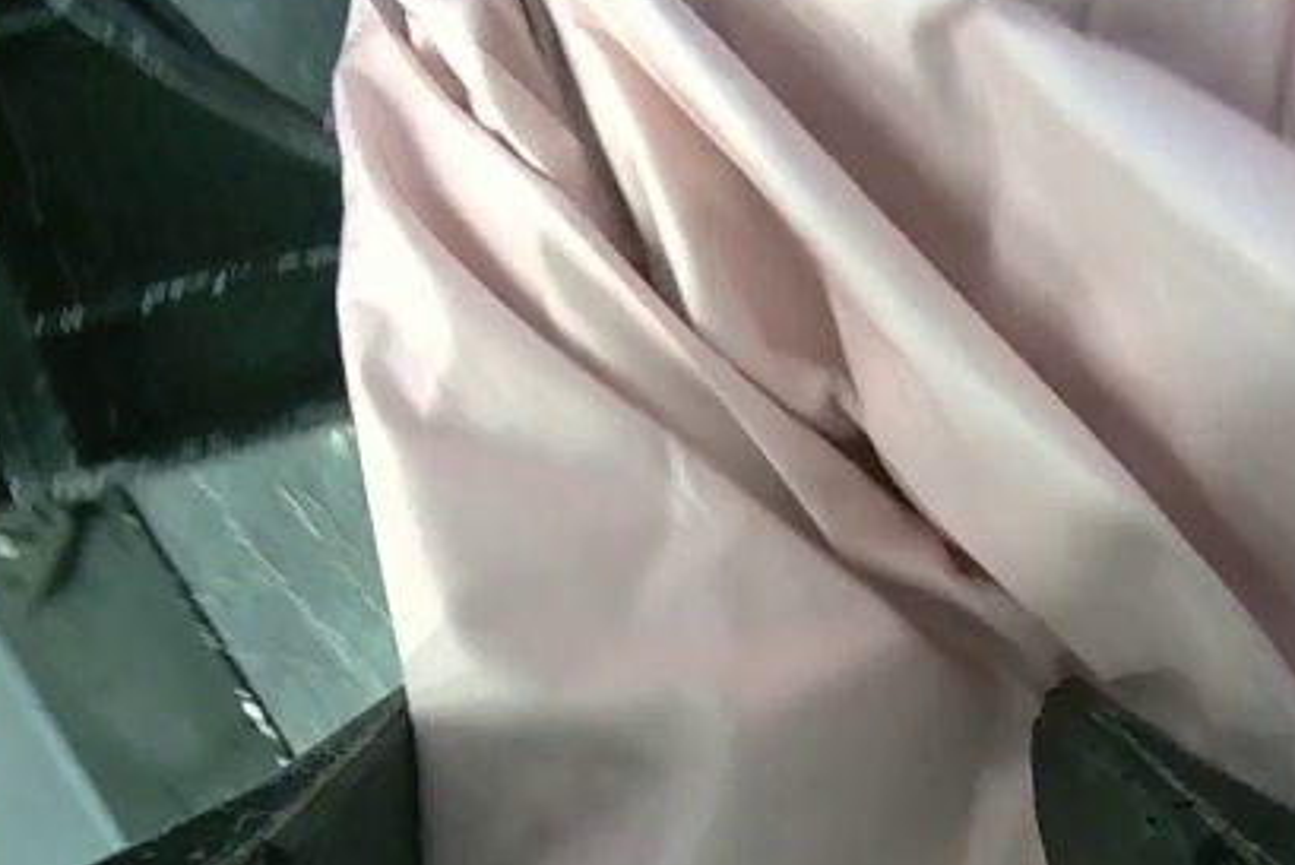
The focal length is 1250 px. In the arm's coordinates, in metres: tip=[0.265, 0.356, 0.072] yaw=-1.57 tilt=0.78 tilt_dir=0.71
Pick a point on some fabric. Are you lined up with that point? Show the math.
Fabric: pixel (1192, 261)
Going straight down, the gripper lands at: (743, 712)
Error right in the image: about 0.044 m
Error up in the image: about 0.053 m
Image right, in the arm's axes = (cos(yaw), sin(yaw)) = (cos(-1.57), sin(-1.57)) = (0.001, -1.000)
Image up, in the arm's axes = (-sin(yaw), cos(yaw)) = (1.000, 0.001)
Move = error right * image right + error up * image up = 0.044 * (0.001, -1.000) + 0.053 * (1.000, 0.001) = (0.053, -0.044) m
New position = tip + move = (0.265, 0.356) + (0.053, -0.044) = (0.318, 0.312) m
Length of the move = sqrt(0.053^2 + (-0.044)^2) = 0.069 m
Lined up (within 0.02 m)? 0.069 >= 0.02, so no
